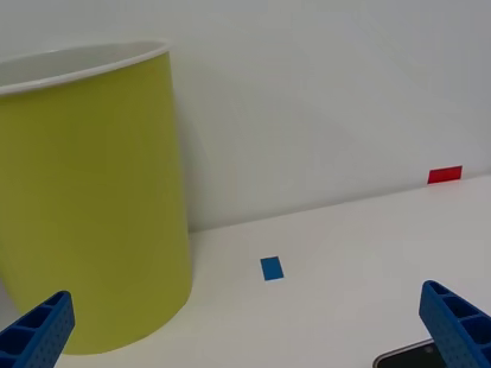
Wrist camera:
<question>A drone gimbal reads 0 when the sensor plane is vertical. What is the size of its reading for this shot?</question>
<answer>24°</answer>
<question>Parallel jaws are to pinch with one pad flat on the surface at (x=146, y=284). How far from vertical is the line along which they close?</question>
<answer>86°</answer>
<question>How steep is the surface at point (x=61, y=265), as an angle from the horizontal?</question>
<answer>84°</answer>
